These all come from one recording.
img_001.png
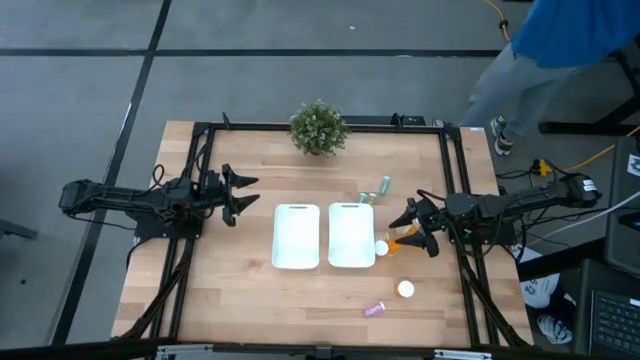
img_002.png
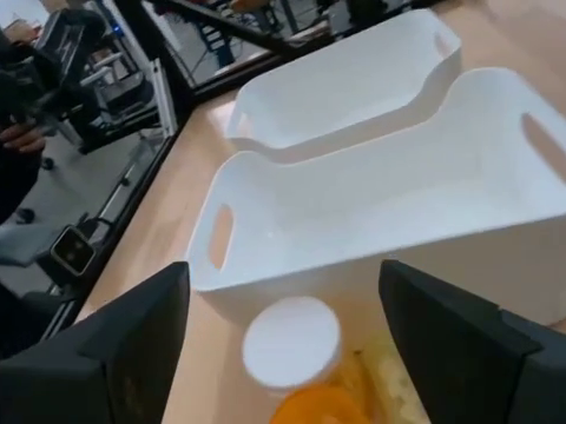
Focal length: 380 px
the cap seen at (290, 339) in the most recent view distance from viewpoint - 17 centimeters
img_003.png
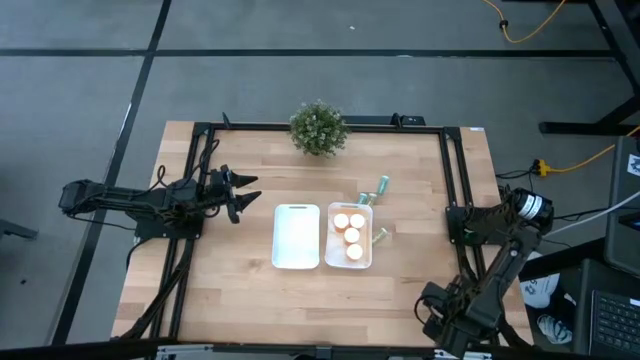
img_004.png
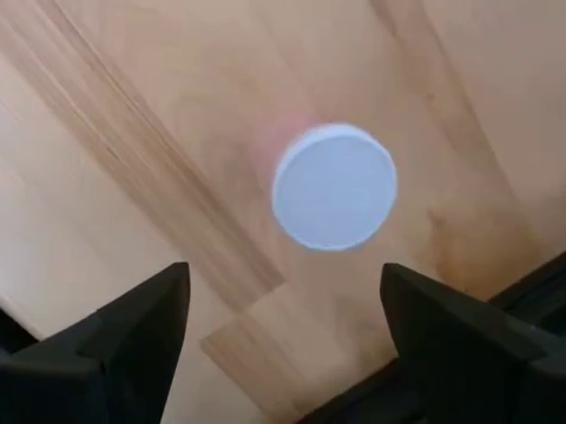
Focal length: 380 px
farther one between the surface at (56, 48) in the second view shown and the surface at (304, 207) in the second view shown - The surface at (56, 48) in the second view shown
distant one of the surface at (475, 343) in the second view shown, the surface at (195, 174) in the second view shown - The surface at (195, 174) in the second view shown
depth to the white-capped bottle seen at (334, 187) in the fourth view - 8 centimeters
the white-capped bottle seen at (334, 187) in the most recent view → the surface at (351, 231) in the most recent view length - 1 centimeter
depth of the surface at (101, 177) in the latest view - 13 centimeters
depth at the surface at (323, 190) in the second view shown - 31 centimeters
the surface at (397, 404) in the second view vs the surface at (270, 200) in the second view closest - The surface at (397, 404) in the second view
